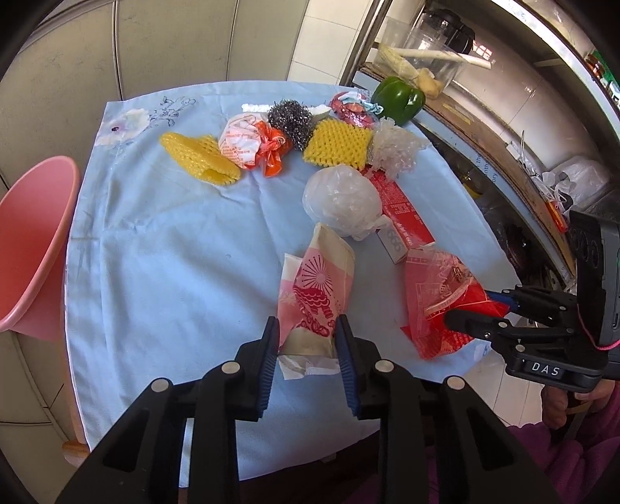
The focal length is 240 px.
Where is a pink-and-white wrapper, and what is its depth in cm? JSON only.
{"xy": [317, 280], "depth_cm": 13.4}
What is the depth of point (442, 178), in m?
0.31
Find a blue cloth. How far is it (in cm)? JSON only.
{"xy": [175, 261], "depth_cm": 15.5}
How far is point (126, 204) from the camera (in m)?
0.16
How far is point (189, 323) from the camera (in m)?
0.14
